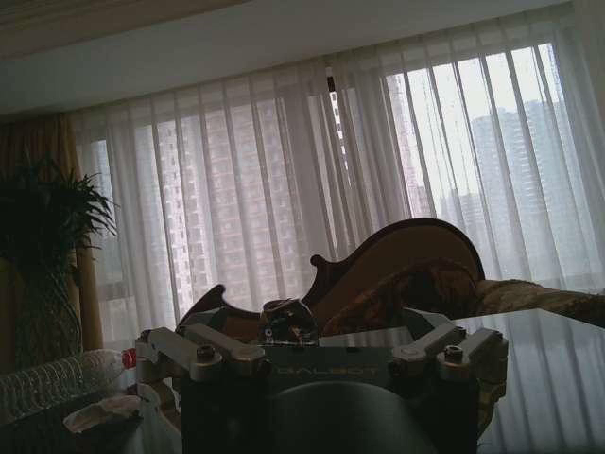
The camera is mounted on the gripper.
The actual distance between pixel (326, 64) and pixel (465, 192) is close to 133.5cm.
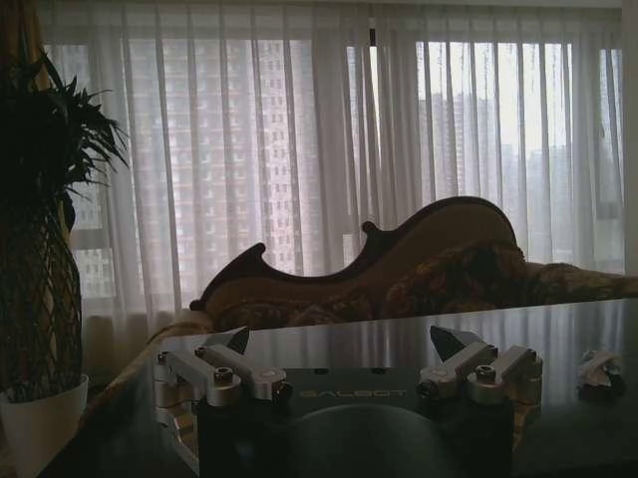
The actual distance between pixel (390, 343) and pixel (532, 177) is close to 264.3cm.
